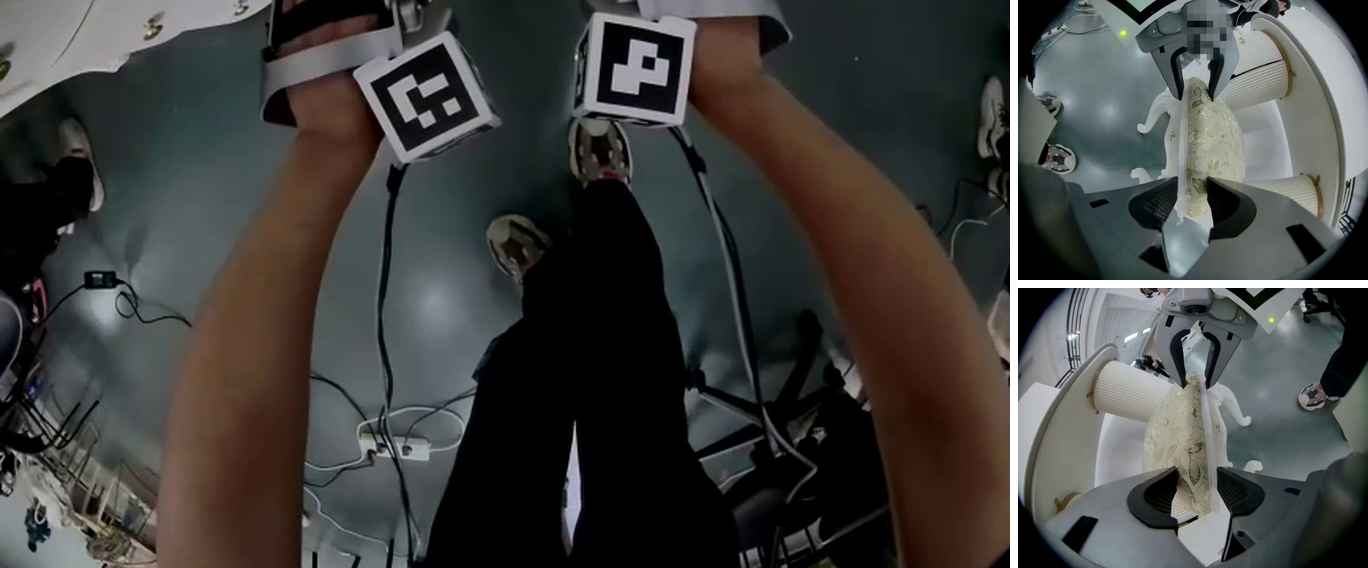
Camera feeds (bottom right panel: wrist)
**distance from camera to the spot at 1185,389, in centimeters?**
12cm

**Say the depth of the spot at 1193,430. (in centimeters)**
10cm

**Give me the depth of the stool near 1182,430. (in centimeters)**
10cm

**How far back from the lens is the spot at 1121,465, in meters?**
0.47m

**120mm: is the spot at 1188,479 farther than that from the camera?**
no

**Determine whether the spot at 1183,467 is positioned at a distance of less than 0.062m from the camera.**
no

